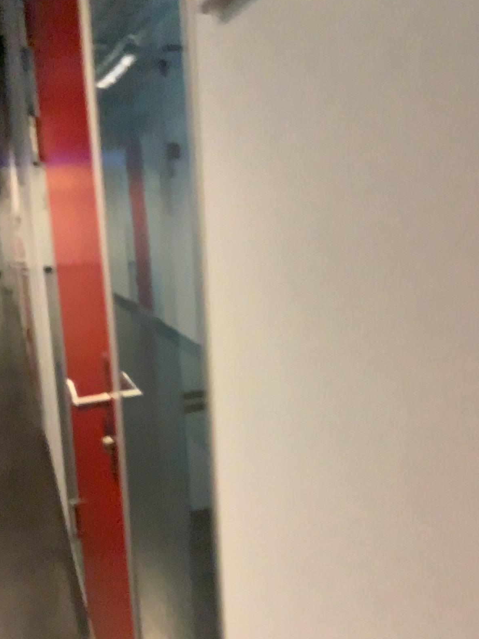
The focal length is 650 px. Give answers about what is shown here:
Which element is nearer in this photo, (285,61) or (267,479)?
(285,61)

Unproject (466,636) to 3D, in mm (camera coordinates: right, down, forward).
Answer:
(87, 121, 247)

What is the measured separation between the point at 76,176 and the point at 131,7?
0.31m

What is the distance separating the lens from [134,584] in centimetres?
108

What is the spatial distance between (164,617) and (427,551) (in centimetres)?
90

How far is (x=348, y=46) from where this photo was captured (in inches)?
11.3

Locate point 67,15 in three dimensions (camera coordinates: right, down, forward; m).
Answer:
(-0.26, -0.47, 1.01)

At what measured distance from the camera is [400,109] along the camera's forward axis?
26 centimetres

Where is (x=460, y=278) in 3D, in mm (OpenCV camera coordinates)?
(78, -14, 228)

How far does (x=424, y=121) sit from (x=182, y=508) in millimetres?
846

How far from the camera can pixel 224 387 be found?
0.48m

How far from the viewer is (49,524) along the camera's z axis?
2884 mm

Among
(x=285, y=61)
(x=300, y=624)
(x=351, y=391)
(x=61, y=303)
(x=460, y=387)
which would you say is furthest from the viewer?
(x=61, y=303)

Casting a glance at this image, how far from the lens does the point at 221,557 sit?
515 millimetres

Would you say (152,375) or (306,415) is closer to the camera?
(306,415)

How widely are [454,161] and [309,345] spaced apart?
15 cm

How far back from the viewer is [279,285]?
39 cm

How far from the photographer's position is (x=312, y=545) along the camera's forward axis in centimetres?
38

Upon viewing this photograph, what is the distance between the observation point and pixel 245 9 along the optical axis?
0.39 meters

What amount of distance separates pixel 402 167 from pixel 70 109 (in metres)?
0.92

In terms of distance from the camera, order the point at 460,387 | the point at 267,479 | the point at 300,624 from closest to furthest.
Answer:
the point at 460,387, the point at 300,624, the point at 267,479

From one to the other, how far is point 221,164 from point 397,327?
0.24m
